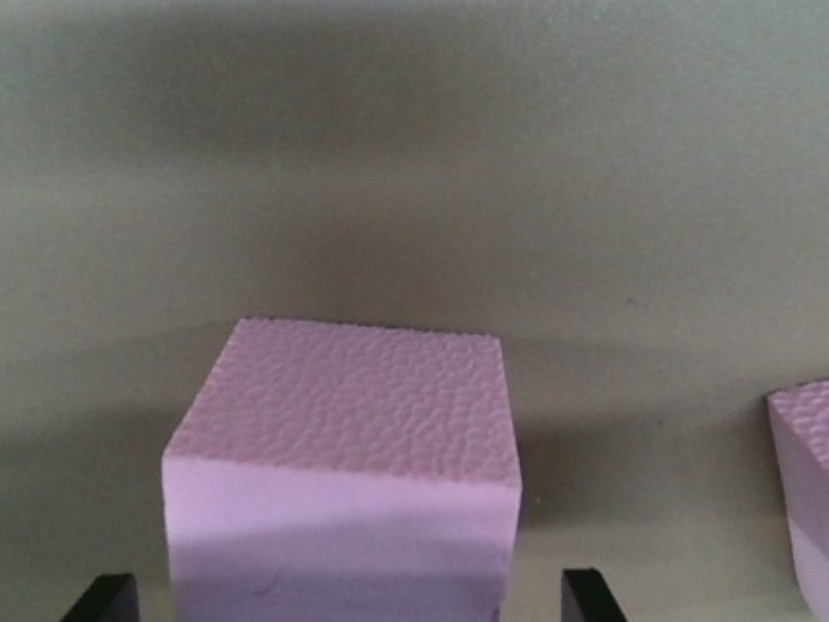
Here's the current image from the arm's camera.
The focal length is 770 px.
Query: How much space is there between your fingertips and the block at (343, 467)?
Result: roughly 0.049 meters
